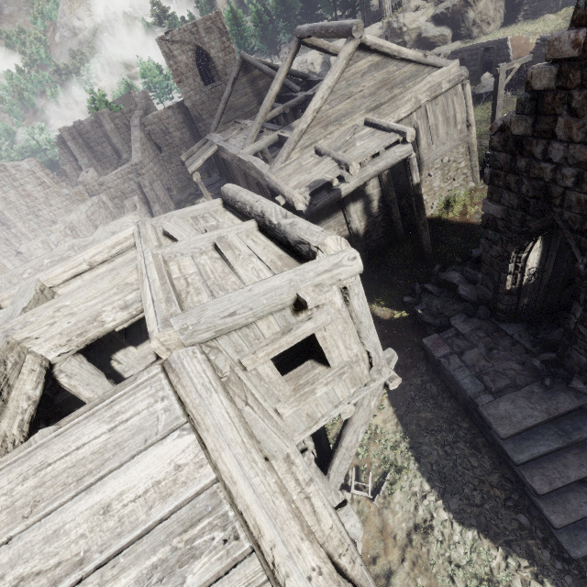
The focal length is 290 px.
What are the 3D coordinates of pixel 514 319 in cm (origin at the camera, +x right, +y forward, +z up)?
(681, 906, -81)

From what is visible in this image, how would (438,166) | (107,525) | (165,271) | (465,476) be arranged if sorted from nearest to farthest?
(107,525)
(165,271)
(465,476)
(438,166)

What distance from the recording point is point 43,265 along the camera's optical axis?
303 inches

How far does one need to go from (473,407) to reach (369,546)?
462 centimetres

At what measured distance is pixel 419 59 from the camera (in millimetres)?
10977

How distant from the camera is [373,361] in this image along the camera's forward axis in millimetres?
4965

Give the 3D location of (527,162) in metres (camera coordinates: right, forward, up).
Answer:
(4.99, 6.25, 2.78)

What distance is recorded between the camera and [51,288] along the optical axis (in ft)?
20.3

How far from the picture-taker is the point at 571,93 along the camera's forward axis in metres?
4.98

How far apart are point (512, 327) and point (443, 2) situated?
119 feet

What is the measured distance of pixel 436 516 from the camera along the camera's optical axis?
7574mm

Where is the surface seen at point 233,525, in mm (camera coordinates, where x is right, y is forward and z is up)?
(-490, 2393, -1888)

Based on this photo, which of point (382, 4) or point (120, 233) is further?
point (382, 4)

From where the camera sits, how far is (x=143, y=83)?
3027 inches

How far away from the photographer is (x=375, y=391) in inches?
213

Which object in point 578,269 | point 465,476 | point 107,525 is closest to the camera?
point 107,525

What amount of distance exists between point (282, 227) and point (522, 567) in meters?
9.01

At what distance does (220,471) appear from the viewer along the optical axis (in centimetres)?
255

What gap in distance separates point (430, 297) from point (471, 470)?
19.2 feet

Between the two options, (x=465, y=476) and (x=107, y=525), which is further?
(x=465, y=476)

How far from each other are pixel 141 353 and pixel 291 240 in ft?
19.6

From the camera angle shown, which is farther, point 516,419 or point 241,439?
point 516,419

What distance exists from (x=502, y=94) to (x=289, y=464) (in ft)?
55.8
